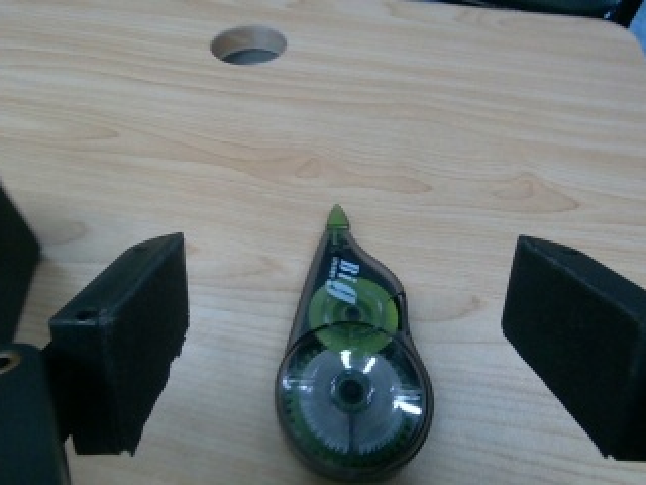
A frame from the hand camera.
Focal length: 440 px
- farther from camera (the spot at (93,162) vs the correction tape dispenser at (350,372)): spot at (93,162)
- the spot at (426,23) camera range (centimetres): 30.7
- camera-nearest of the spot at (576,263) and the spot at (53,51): spot at (576,263)
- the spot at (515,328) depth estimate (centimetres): 10.0
